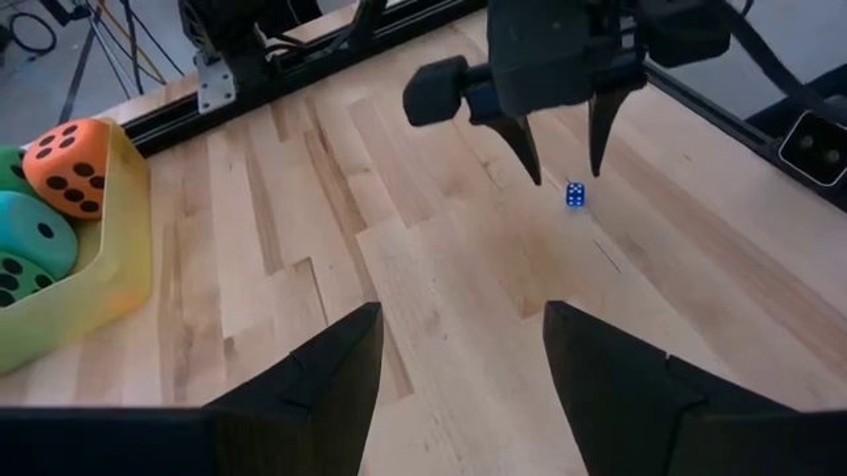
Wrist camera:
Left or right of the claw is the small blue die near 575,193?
right
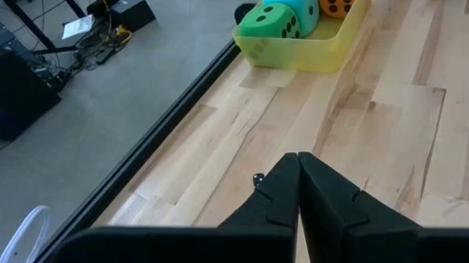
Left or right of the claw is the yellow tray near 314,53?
right
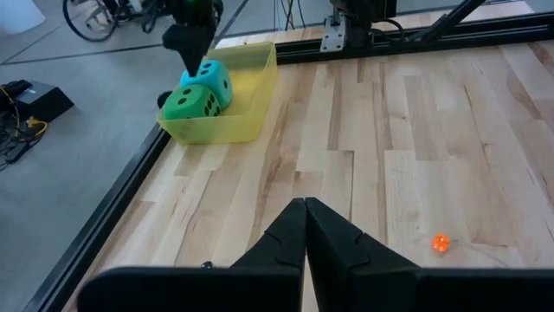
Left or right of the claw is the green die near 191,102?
left
